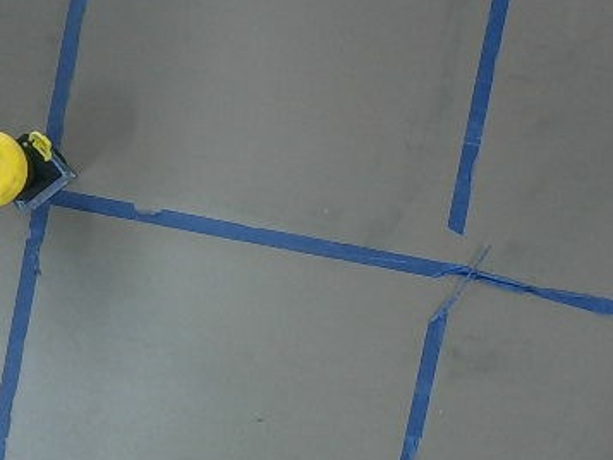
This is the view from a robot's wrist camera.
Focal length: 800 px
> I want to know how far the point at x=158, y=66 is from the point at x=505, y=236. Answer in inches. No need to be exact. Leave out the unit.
9
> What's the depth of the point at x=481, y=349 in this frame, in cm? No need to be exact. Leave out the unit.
47
